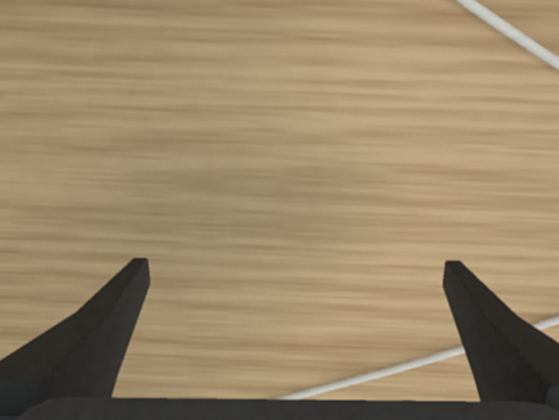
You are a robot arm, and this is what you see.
[request] Estimate how far from the lens the spot at pixel (471,126) is.
[reply] ~9.1 inches
[request] How far back from the lens is the spot at pixel (165,4)?
[reply] ~8.4 inches
[request] the spot at pixel (307,289) vs the spot at pixel (35,58), which is further away
[reply] the spot at pixel (307,289)
[request] How far is the spot at pixel (410,119) from me, looking through this camera?
[reply] ~9.1 inches
[request] How far is the spot at pixel (259,118) from me, looking through this camera?
[reply] ~9.1 inches
[request] How far back from the lens is the spot at pixel (251,237)?
[reply] ~10.1 inches
[request] Please determine how far apart the spot at pixel (307,289) and the spot at pixel (471,126) are.
[reply] ~4.1 inches
